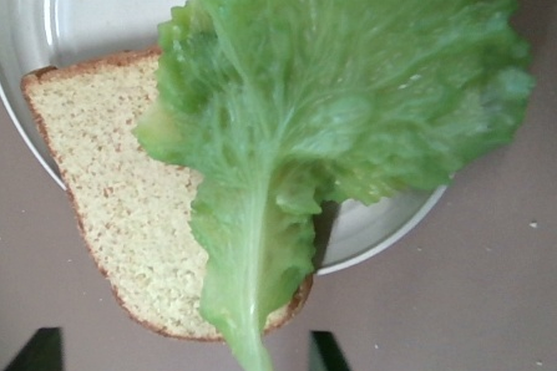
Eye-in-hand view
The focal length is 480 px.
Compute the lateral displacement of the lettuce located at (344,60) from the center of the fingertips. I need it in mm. right: 48
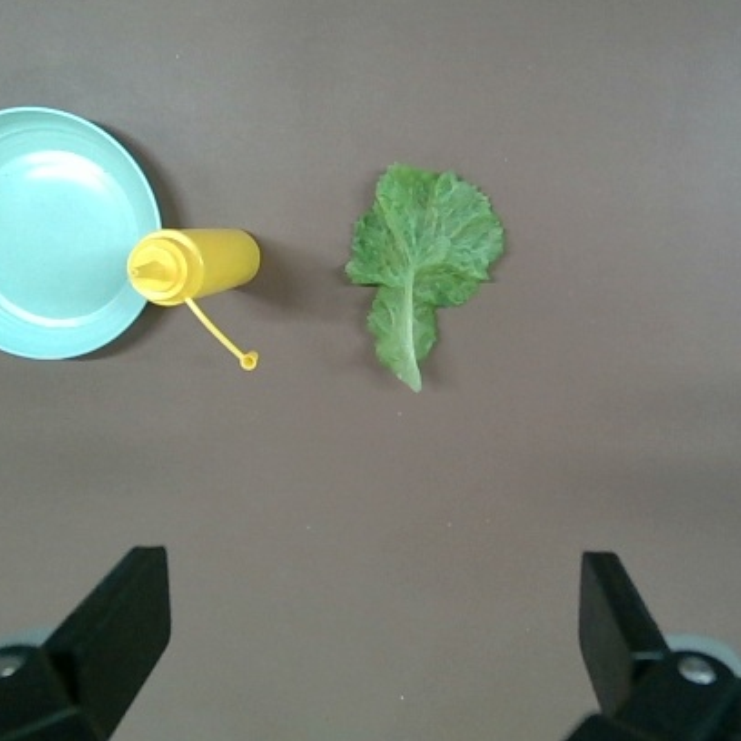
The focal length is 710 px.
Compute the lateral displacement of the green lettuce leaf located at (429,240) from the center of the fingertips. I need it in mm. right: 16
